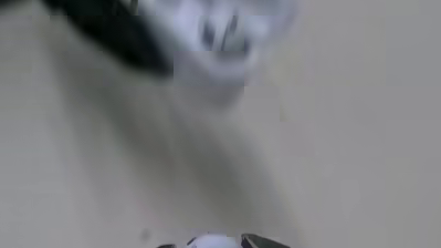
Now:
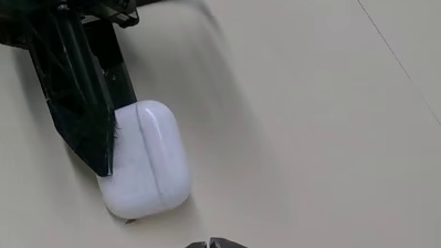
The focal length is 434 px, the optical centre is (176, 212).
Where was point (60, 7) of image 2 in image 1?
moved
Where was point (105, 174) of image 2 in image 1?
moved
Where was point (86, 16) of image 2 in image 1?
moved
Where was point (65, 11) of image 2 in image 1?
moved
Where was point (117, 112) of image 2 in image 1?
moved
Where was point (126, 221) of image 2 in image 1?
moved
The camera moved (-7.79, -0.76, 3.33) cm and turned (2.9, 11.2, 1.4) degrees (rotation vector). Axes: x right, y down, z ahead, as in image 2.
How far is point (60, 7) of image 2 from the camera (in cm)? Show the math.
Match in image 1: it moved, so can't triangulate
Depth by eye ~ 19.5 cm
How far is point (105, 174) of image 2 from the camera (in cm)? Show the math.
Match in image 1: it moved, so can't triangulate
Depth by eye ~ 20.9 cm
